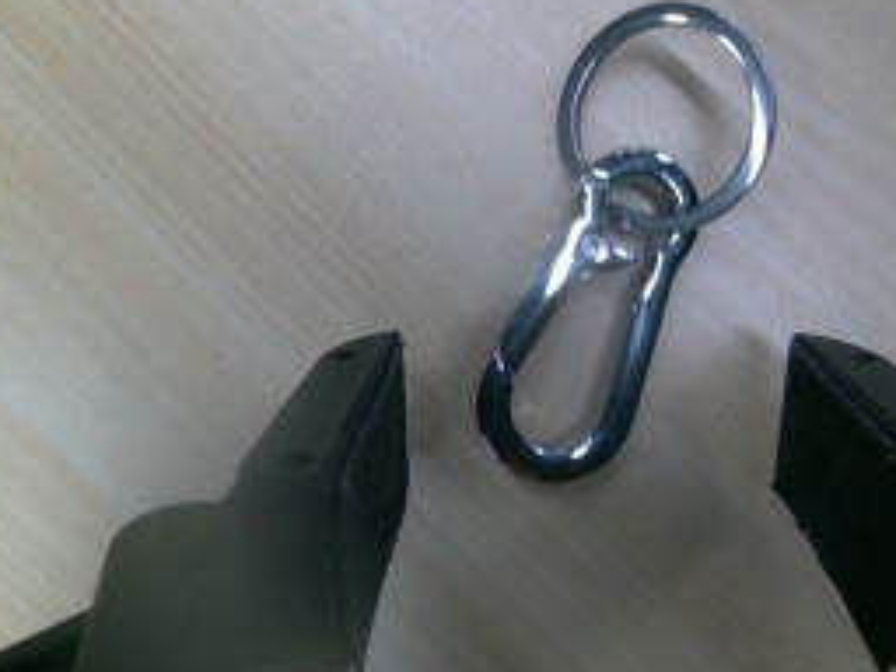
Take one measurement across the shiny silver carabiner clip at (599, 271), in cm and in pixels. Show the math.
Physical size ≈ 4.9 cm
Opposite edges: (532, 473), (640, 151)
Size in the image = √((640 - 532)² + (473 - 151)²) = 340 px
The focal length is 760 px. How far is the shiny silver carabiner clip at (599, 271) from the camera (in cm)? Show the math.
Distance = focal length · physical size / size in the image = 760 · 4.9 / 340 = 11.0 cm
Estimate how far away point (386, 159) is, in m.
0.112
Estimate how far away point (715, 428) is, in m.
0.115
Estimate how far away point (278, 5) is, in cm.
11.0
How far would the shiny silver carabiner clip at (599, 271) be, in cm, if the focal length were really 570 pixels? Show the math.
Distance = focal length · physical size / size in the image = 570 · 4.9 / 340 = 8.2 cm
